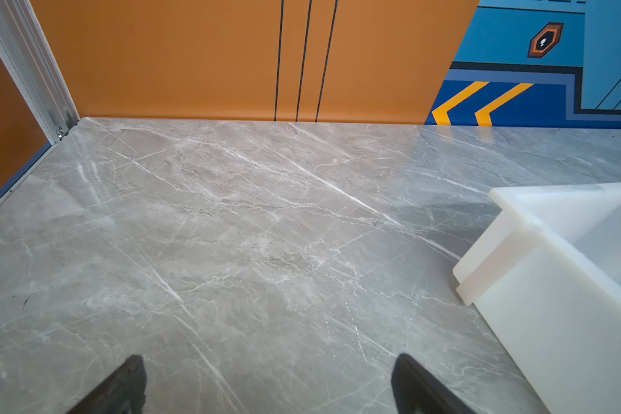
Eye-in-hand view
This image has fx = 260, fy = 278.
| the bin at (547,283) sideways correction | 0.16 m right |
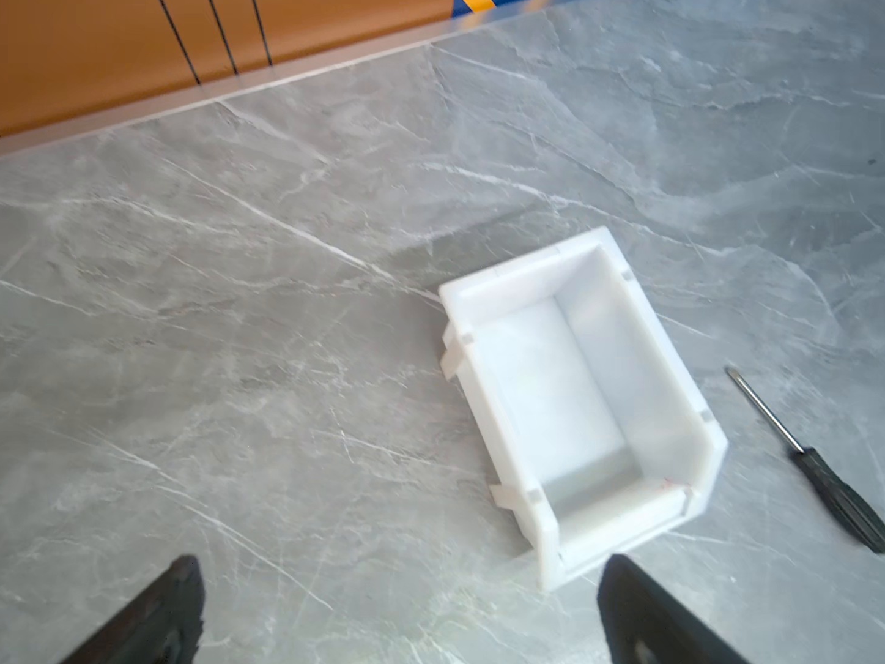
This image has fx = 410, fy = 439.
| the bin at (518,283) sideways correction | 0.07 m right |
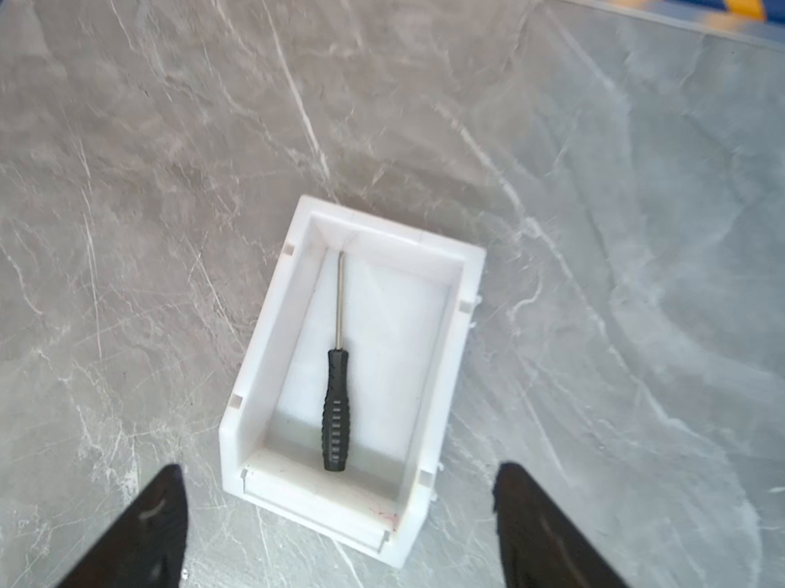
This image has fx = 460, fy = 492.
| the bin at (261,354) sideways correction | 0.05 m left |
